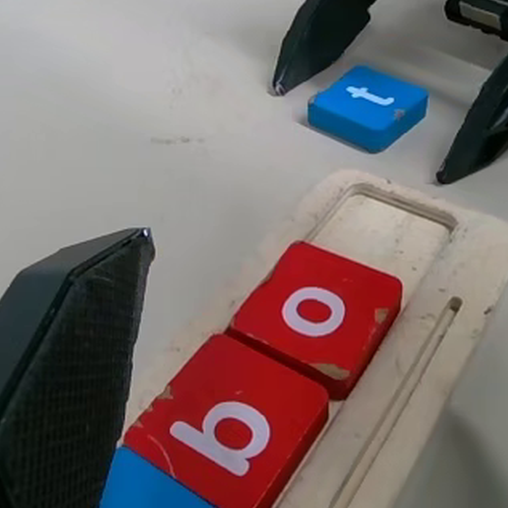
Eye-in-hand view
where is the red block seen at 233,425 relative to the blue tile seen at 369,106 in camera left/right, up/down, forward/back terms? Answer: 3.4 cm left, 7.6 cm down, 8.5 cm back
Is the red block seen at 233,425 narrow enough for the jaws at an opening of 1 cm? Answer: no
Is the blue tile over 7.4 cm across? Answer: no
